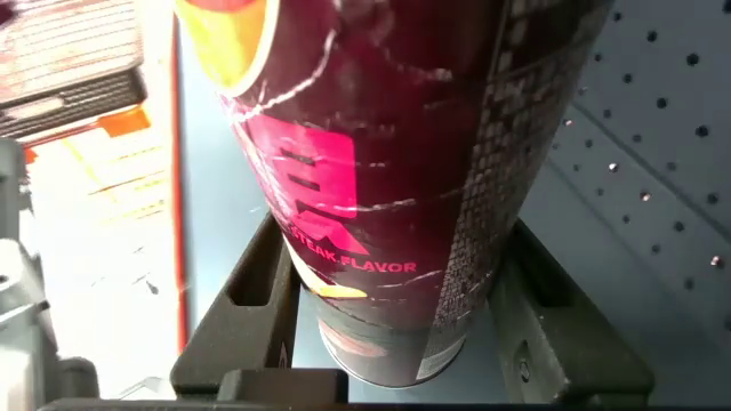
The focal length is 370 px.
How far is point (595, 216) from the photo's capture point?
0.27 metres

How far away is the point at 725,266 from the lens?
19.3cm

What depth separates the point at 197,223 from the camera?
11.47 inches

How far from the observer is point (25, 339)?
1.117 feet

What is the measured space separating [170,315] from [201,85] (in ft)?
0.83

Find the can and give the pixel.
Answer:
[388, 171]

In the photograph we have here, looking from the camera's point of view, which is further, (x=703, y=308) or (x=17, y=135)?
(x=17, y=135)

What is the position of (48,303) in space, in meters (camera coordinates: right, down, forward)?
(-0.325, 0.101, 0.380)

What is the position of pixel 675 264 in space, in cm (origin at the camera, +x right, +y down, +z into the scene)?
(18.5, 3.5, 21.9)

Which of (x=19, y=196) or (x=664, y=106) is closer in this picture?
(x=664, y=106)

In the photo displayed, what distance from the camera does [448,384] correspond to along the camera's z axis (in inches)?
8.50

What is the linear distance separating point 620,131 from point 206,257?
0.29 metres

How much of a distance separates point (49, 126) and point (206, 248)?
0.49 m

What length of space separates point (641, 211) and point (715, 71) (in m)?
0.09

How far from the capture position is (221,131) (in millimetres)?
351

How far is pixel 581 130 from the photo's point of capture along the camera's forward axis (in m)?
0.26

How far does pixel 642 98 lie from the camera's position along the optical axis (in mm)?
207

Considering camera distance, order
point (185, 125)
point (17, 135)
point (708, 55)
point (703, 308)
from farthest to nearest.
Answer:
point (17, 135) > point (185, 125) > point (703, 308) > point (708, 55)
